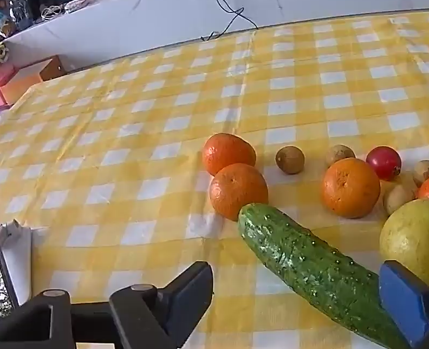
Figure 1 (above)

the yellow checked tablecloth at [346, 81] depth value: 18 in
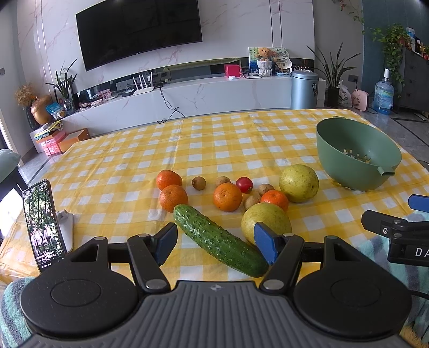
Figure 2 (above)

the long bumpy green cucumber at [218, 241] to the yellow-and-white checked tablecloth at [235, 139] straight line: 13 in
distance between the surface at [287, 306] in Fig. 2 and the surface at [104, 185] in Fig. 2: 18 in
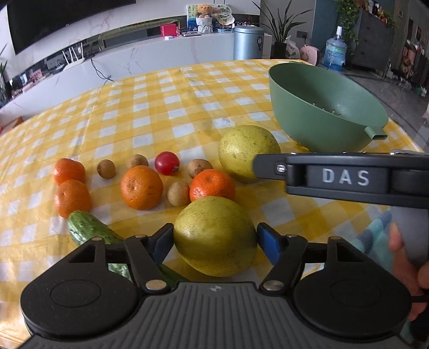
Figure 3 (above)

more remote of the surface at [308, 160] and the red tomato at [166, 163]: the red tomato at [166, 163]
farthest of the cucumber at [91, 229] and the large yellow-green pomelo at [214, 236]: the cucumber
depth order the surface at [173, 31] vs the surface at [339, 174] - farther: the surface at [173, 31]
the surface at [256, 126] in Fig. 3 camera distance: 8 in
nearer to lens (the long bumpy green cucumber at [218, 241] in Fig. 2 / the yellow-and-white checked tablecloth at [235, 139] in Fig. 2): the long bumpy green cucumber
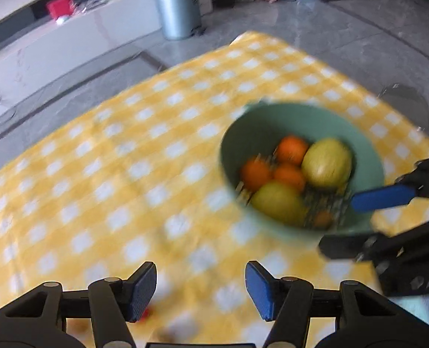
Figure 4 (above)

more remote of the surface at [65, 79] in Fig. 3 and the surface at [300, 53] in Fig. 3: the surface at [300, 53] in Fig. 3
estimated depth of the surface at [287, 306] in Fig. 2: 2 in
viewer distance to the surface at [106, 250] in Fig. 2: 3 in
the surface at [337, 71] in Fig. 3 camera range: 72 in
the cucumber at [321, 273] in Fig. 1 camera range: 9 in
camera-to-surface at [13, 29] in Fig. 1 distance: 79 in
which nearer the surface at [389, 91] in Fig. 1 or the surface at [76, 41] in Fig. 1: the surface at [389, 91] in Fig. 1
